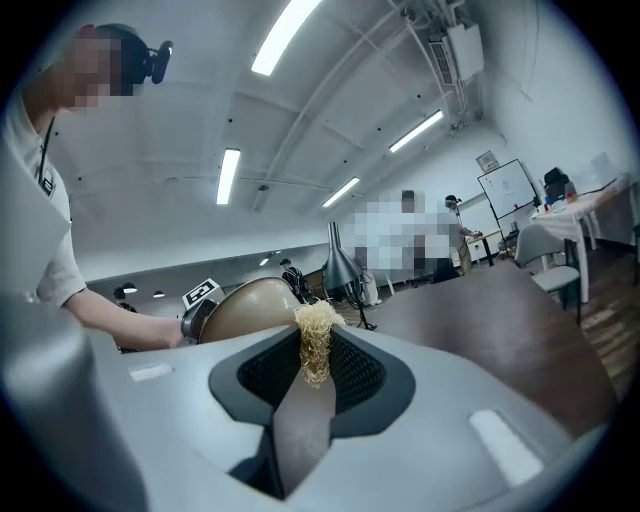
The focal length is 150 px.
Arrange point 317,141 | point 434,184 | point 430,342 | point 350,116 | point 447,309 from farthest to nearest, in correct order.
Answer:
point 434,184 → point 317,141 → point 350,116 → point 447,309 → point 430,342

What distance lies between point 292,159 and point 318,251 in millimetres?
3652

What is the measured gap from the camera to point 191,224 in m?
2.841

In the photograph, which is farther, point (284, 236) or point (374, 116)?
point (284, 236)

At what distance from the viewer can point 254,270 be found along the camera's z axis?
20.307 feet

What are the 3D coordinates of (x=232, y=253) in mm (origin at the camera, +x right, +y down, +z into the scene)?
(-2053, 37, 3349)

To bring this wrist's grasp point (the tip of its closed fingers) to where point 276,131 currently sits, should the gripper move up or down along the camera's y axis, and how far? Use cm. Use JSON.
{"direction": "up", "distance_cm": 211.0}

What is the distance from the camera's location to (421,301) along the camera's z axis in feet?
2.258

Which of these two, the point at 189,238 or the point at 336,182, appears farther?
the point at 336,182

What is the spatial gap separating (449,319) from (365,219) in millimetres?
4486

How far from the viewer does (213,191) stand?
2.877 m

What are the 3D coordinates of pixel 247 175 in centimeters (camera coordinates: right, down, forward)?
(-148.3, -160.8, 281.7)

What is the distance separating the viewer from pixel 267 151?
2464mm

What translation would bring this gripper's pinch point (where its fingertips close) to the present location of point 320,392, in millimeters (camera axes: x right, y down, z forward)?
(13, 334, 221)

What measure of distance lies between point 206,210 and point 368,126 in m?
4.024

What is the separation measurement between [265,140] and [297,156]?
734 mm

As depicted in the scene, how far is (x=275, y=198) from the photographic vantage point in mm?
3881

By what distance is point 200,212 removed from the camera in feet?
9.864

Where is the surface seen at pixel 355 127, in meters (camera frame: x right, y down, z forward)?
(0.711, -2.373, 2.360)

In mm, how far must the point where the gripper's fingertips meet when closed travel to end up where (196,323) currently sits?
178

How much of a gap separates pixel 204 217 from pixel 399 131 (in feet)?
15.762

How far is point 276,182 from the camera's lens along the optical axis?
9.433 ft

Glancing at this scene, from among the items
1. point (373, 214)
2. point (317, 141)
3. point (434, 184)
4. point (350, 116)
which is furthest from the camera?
point (373, 214)

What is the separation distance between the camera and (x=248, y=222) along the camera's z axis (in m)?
3.783

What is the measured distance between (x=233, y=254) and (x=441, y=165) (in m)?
5.443

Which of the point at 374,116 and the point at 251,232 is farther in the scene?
the point at 251,232

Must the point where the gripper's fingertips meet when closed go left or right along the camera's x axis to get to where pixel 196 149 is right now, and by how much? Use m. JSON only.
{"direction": "left", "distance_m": 2.018}
